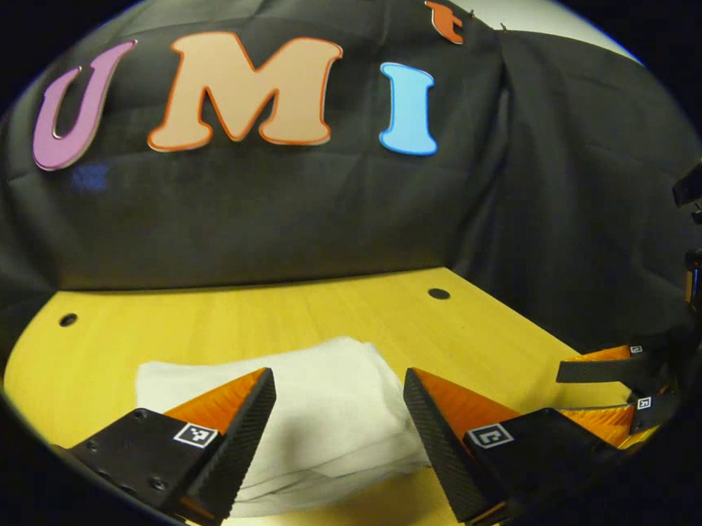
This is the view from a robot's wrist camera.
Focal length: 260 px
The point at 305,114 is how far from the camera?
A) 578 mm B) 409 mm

B

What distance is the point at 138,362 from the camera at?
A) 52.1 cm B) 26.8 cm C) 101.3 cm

B

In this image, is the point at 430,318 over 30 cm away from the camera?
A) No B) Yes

B

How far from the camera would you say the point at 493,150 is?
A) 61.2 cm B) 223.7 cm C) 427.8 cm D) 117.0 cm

A

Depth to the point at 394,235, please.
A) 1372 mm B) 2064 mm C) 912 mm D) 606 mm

D

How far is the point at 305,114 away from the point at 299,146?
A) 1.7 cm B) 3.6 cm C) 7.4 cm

C

